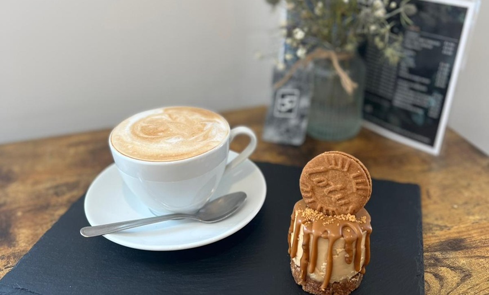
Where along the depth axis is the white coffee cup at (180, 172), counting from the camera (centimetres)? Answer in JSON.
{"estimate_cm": 52.1}
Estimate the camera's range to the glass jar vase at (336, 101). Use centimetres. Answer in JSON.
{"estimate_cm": 70.4}
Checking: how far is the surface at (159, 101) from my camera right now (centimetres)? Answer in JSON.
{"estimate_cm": 77.7}
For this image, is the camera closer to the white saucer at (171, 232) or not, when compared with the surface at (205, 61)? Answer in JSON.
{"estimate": true}
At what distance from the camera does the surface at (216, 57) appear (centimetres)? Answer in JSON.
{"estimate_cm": 77.2}
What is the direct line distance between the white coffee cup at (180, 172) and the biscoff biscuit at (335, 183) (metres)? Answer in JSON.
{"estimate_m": 0.121}
